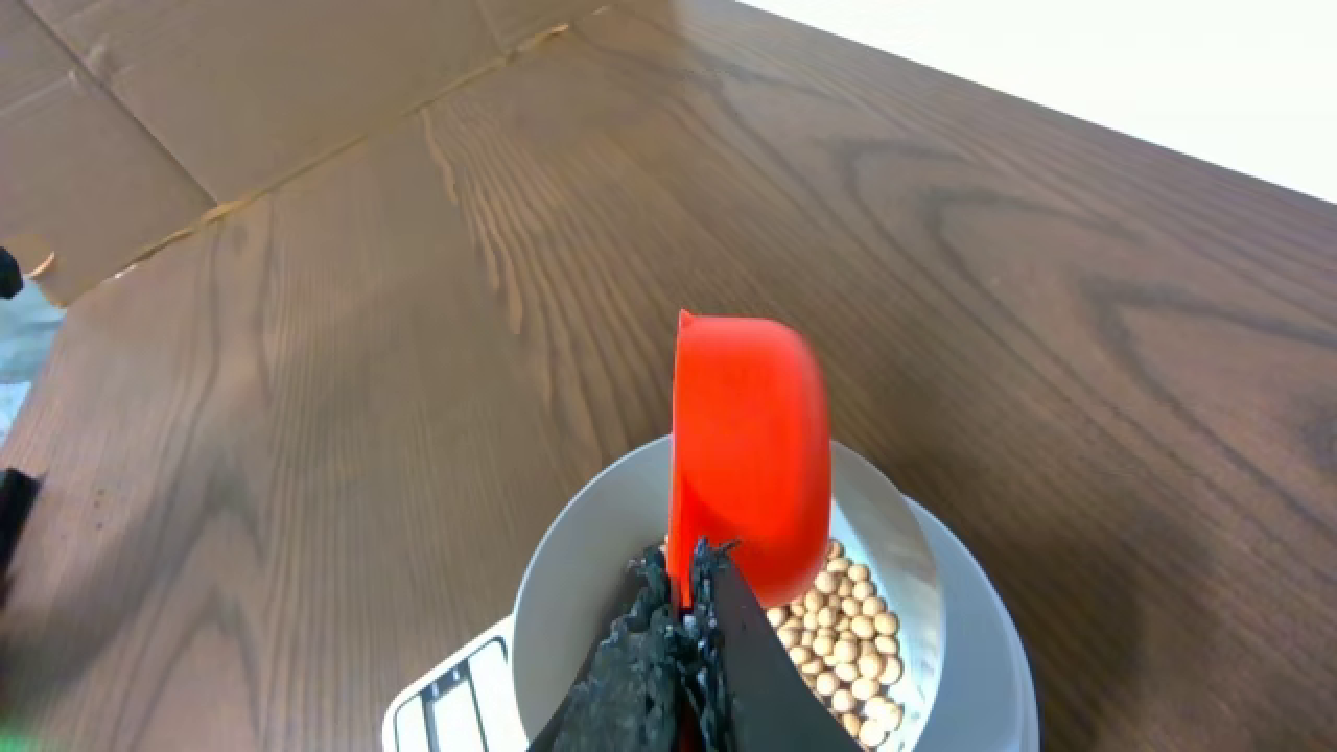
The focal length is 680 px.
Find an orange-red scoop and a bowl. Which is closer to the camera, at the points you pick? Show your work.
Orange-red scoop: pixel (748, 395), depth ≈ 11.4 cm
Bowl: pixel (611, 523), depth ≈ 22.7 cm
Compare the depths: 11.4 < 22.7
Closer to the camera: orange-red scoop
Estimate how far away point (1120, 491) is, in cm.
24.7
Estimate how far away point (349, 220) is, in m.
0.650
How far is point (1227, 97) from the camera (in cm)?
31.6
